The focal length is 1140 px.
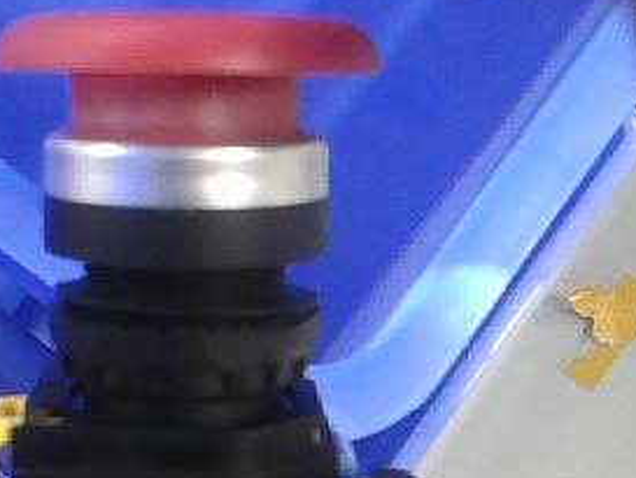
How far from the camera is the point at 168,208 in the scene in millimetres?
101

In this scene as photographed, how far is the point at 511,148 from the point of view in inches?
9.47

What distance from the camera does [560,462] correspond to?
1.178 metres

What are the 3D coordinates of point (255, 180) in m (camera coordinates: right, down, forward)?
(-0.006, -0.005, 0.104)

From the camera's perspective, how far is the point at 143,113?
101 mm

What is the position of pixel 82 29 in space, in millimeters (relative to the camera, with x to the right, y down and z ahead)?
(-20, -18, 99)

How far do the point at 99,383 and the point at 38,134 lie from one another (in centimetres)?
30.1

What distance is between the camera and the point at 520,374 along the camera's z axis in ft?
3.969

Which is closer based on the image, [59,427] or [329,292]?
[59,427]

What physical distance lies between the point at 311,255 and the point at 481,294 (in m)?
0.121

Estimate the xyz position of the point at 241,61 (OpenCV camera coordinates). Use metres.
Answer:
(-0.007, -0.015, 0.099)

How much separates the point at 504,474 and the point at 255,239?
43.63 inches

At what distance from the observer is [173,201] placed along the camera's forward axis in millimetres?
101

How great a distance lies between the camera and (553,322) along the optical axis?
1.230 meters

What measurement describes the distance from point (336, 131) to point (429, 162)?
35 mm

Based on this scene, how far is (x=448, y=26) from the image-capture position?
0.436m

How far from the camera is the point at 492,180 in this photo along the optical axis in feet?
0.777

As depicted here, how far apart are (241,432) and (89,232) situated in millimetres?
23
